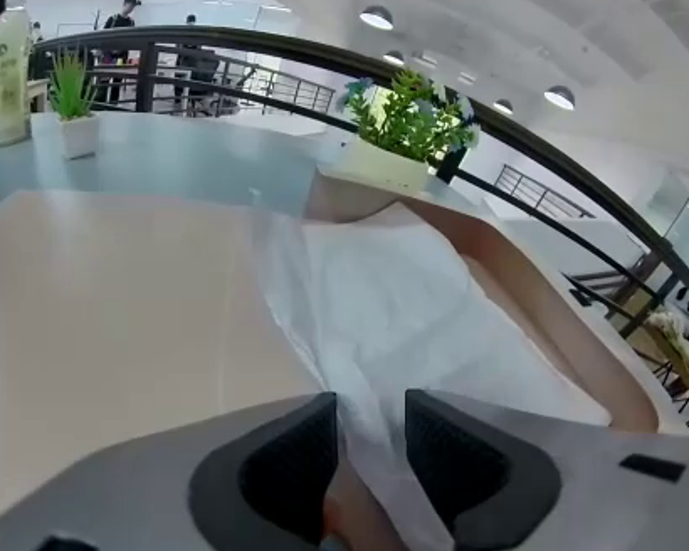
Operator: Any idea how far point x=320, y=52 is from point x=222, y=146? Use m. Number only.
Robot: 0.60
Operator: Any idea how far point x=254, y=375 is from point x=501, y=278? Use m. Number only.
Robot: 0.23
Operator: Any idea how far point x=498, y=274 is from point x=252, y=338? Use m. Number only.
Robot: 0.23
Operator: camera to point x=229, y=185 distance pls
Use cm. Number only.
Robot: 25
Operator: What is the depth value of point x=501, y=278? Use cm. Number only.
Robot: 23
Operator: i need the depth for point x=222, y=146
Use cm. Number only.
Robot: 34
